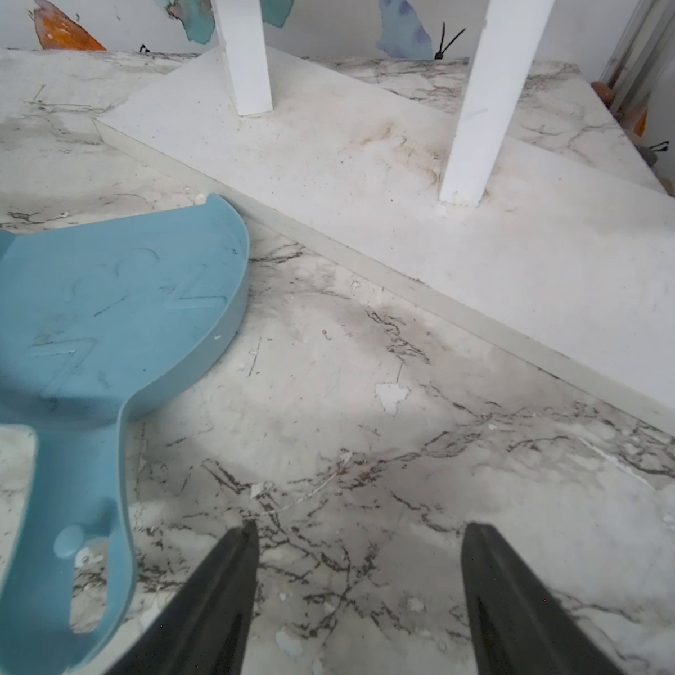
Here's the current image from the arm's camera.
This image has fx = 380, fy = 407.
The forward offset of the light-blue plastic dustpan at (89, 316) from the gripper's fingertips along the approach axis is 4.3 in.
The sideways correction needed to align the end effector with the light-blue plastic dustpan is 5.2 in left.
